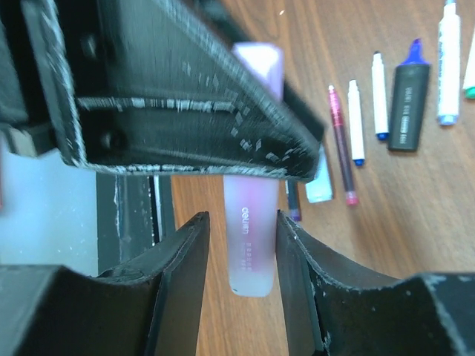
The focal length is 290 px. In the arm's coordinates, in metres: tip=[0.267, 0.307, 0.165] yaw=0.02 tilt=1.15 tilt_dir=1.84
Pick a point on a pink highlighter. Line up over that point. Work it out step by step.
Pink highlighter: at (251, 196)
Spot straight below the gripper: (318, 230)
Offset right in the picture ~ 0.018 m (as if seen from straight overhead; perspective puts the point's pixel left of the landing spot)
Offset up in the picture ~ 0.006 m
Picture right, in the arm's axes = (cos(yaw), sin(yaw)) = (cos(0.02), sin(0.02)) = (1.000, 0.020)
Picture up, in the arm's axes = (-sin(yaw), cos(yaw)) = (-0.020, 1.000)
Move = offset right * picture right + offset up * picture up = 0.018 * (1.000, 0.020) + 0.006 * (-0.020, 1.000) = (0.018, 0.006) m
Target = tip + move = (0.267, 0.307) + (0.018, 0.006) = (0.285, 0.313) m
Distance to move = sqrt(0.018**2 + 0.006**2) = 0.019 m
Already lined up (within 0.02 m)? 0.019 < 0.02, so yes
